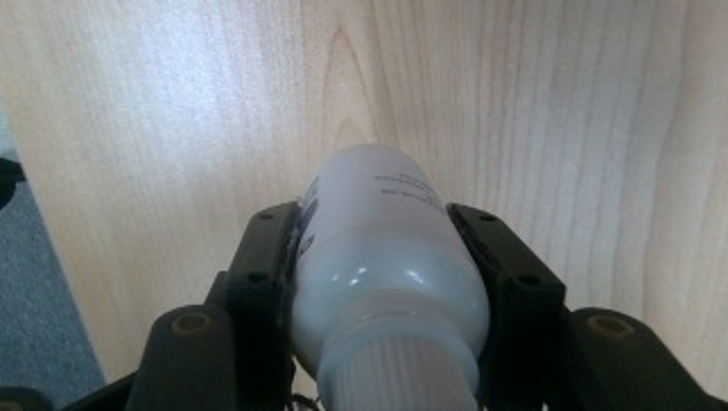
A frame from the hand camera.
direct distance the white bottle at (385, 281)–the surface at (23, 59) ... 161mm.
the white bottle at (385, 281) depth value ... 76mm.
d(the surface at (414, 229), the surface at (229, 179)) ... 118mm.
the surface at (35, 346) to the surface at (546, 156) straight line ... 1086mm.
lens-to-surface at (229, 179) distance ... 182mm.
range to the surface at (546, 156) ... 185mm.
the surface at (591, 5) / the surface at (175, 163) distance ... 152mm.
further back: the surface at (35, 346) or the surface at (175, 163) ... The surface at (35, 346).
